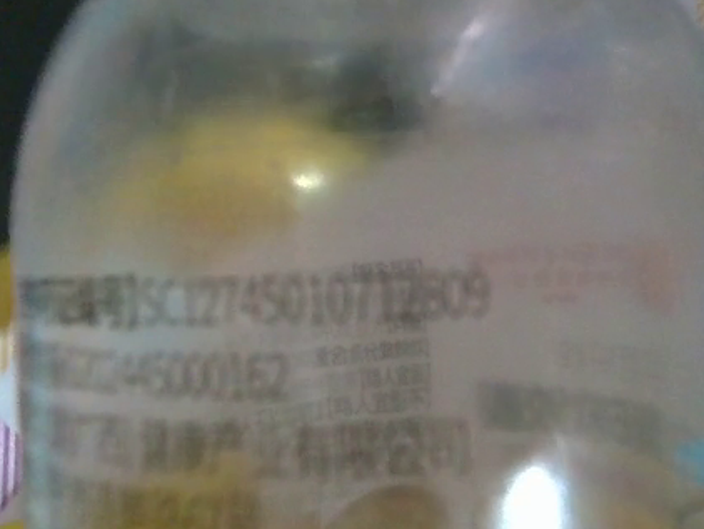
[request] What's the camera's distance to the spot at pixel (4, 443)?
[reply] approx. 56.9cm
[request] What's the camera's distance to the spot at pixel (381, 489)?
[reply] approx. 4.4cm
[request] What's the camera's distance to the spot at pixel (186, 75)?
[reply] approx. 5.4cm
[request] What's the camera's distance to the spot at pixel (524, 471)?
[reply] approx. 4.3cm
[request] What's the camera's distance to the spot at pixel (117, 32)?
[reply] approx. 5.7cm
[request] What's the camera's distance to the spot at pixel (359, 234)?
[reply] approx. 4.7cm
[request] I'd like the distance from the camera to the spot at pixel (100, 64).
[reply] approx. 5.7cm
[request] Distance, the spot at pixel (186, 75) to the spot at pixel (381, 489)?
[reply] approx. 3.5cm
